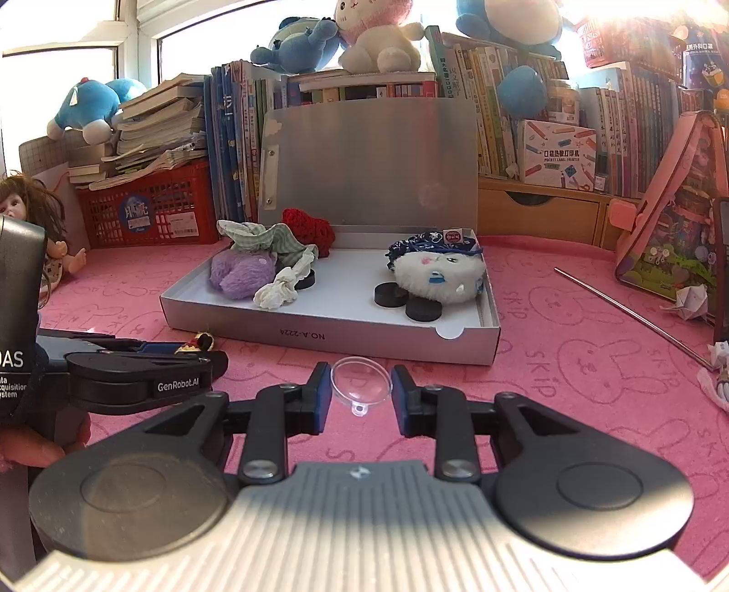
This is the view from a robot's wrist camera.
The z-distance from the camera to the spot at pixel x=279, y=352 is 26.6 cm.
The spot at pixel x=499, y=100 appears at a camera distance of 43.6 cm.
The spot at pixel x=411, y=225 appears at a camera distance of 45.0 cm.
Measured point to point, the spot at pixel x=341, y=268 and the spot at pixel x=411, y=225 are 12.0 cm apart.
